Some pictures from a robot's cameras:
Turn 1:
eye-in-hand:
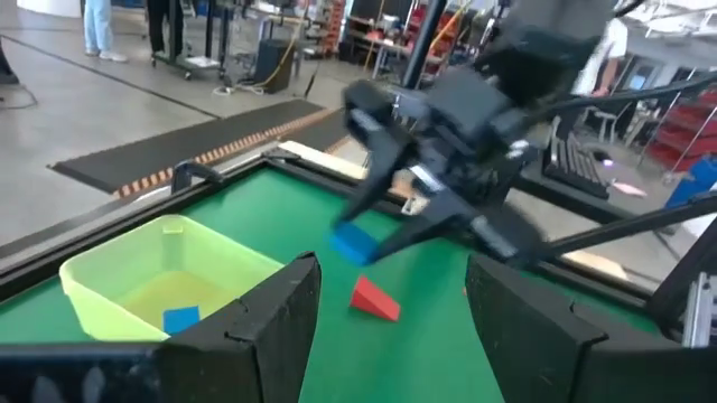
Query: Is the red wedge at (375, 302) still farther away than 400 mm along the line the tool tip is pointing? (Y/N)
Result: N.
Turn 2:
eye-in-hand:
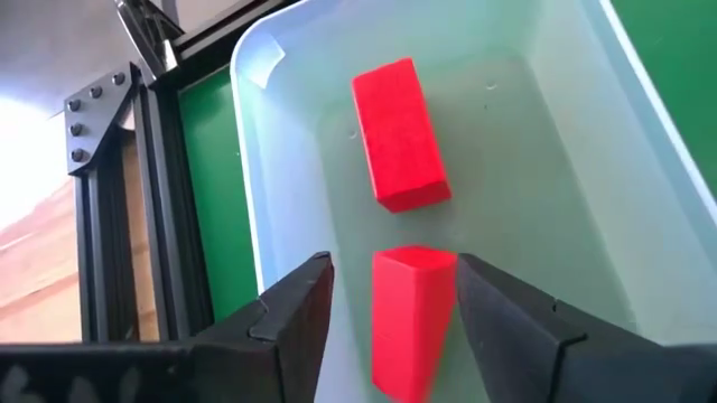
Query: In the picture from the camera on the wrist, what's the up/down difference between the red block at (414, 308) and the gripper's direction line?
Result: 29 mm down in the tool frame.
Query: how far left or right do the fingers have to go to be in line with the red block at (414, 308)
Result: 10 mm to the right or so.
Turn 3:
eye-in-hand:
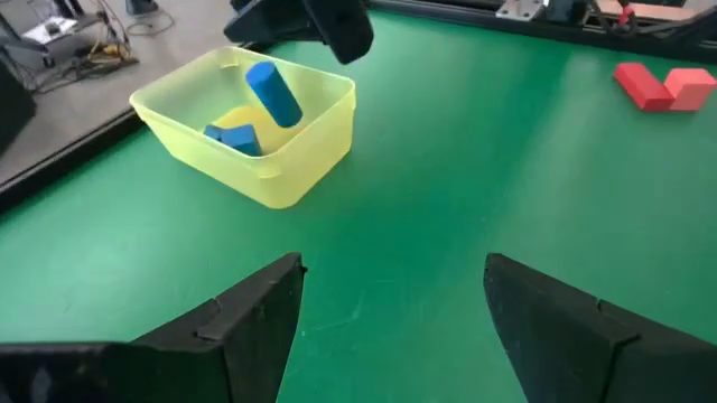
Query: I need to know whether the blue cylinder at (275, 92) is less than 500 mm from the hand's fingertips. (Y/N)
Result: Y.
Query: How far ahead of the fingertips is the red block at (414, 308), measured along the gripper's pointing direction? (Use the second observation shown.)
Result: About 20 mm.
